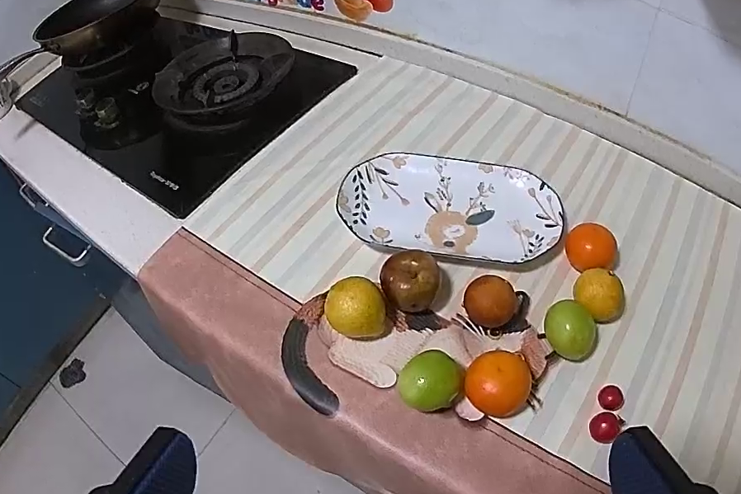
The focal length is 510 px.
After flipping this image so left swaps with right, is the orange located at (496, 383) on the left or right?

left

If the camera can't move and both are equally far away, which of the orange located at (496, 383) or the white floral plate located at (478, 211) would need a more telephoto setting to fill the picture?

the orange

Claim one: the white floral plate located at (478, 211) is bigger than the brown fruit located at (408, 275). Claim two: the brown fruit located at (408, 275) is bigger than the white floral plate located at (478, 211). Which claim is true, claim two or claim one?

claim one

